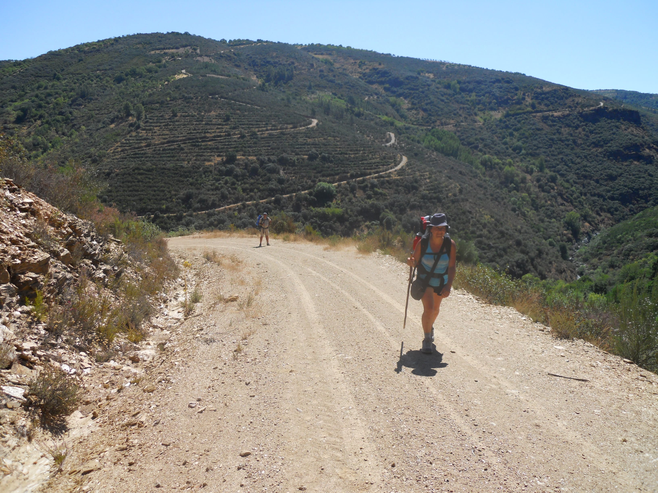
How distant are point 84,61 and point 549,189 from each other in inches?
3869

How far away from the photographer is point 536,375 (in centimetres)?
432

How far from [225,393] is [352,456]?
1769 millimetres

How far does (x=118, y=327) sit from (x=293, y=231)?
1511cm

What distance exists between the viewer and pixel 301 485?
2.64 m

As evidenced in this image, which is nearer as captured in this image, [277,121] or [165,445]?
[165,445]

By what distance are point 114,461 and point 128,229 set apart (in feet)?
30.8

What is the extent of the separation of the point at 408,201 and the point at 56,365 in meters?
36.7

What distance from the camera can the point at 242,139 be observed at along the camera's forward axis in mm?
50656

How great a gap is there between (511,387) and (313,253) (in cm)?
998

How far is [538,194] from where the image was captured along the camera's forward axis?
60.2 metres

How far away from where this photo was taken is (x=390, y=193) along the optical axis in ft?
135

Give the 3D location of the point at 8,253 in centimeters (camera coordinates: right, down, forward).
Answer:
(-417, 9, 471)

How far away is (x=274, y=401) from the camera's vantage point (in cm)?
386

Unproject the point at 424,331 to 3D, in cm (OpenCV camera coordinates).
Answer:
(137, 123, 523)

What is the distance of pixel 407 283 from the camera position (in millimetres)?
9023

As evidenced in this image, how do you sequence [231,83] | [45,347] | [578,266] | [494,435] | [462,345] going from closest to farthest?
[494,435], [45,347], [462,345], [578,266], [231,83]

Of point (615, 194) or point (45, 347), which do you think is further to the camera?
point (615, 194)

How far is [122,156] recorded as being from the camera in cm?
4394

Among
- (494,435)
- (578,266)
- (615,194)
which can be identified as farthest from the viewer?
(615,194)

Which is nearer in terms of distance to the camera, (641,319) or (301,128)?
(641,319)

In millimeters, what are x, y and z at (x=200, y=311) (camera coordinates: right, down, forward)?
(-2659, 1351, 7477)

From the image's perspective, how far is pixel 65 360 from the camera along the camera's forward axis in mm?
4332
